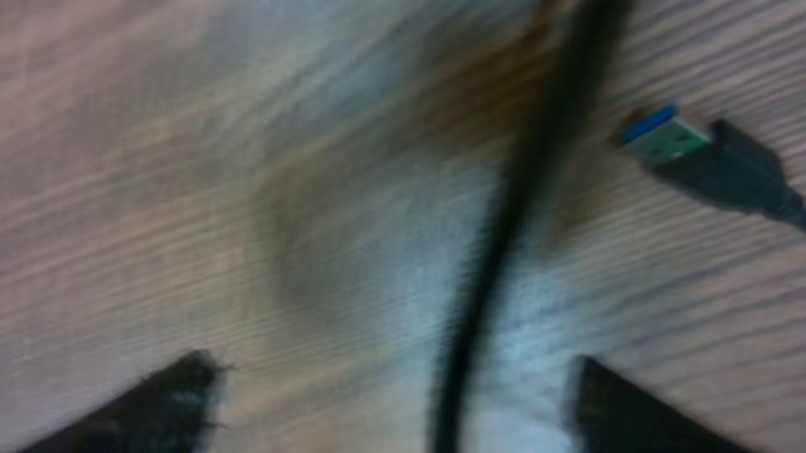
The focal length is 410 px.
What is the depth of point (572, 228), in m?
0.11
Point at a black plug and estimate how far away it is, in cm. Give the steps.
Location: (718, 164)
Opposite edges: (702, 202), (741, 133)
Size in the image = √((741 − 702)² + (202 − 133)²) = 79 px
Real size ≈ 1.9 cm
Depth = focal length × real size / size in the image = 410 × 1.9 / 79 = 9.9 cm
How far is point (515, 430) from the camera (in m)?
0.15
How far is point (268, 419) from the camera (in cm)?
16.3
